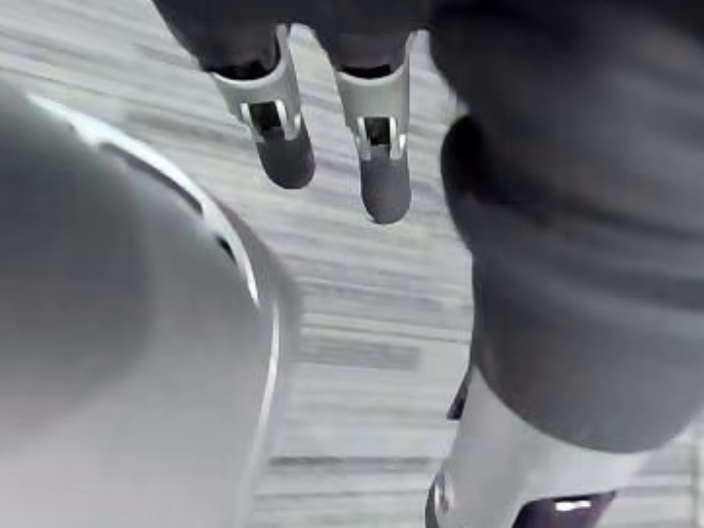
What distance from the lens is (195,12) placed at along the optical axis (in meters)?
0.101

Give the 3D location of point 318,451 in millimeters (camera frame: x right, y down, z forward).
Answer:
(-34, 199, 631)

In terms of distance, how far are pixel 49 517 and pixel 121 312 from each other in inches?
1.55

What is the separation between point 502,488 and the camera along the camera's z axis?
9.8 cm

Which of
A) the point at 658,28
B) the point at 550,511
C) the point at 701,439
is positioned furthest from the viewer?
the point at 701,439

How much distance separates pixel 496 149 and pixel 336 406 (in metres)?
0.606

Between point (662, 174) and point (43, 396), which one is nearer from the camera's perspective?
point (662, 174)

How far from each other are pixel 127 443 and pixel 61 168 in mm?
62

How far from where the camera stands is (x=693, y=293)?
57 millimetres

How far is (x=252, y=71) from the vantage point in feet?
0.502

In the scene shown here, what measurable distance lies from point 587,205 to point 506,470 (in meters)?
0.056

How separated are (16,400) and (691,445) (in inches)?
36.64

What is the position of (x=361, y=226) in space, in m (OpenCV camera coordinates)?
(0.012, -0.041, 0.673)

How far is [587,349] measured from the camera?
0.071 meters

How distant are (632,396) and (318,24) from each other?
7.4cm

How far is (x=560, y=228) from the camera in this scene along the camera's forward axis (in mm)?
63

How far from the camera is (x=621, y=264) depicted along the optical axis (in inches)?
2.43

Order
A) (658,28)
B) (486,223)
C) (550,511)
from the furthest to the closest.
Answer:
(550,511) → (486,223) → (658,28)

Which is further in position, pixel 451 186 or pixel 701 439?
pixel 701 439

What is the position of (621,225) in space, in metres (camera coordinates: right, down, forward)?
(0.028, -0.004, 0.058)

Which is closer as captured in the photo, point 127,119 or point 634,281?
point 634,281

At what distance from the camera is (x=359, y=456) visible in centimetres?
64.5

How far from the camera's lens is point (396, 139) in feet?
0.593
